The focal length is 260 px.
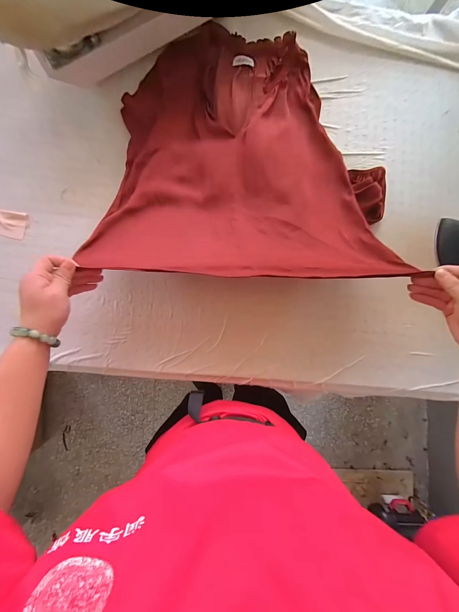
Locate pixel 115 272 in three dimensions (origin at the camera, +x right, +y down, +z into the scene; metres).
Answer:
(-0.240, -0.071, 0.539)

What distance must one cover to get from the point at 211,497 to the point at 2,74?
2.990ft

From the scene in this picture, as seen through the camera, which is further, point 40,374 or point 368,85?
point 368,85

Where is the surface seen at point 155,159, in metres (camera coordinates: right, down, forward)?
(-0.158, -0.312, 0.543)

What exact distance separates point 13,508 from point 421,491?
84.42 inches

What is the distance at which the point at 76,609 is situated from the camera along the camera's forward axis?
159mm

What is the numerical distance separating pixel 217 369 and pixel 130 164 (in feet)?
1.54

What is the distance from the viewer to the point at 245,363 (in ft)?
1.78

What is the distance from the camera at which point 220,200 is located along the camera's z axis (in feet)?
1.74

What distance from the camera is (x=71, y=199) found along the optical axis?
0.55 metres

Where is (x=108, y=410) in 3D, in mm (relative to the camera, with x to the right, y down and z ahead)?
(-664, 577, 1406)

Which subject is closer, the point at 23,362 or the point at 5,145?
the point at 23,362

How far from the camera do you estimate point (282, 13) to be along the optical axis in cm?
57.6

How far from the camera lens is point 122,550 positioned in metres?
0.19

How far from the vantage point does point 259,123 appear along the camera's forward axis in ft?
1.82

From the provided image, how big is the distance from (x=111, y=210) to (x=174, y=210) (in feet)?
0.40

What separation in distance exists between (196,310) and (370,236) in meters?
0.38

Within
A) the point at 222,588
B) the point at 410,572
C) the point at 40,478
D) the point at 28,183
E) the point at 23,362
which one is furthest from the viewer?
the point at 40,478

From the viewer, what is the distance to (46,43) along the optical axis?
44.1 centimetres

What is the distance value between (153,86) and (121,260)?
41.8cm

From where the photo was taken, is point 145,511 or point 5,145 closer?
point 145,511

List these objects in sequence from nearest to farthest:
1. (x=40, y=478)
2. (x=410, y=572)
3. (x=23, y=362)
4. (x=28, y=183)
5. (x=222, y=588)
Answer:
(x=222, y=588) < (x=410, y=572) < (x=23, y=362) < (x=28, y=183) < (x=40, y=478)

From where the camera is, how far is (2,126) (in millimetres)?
559
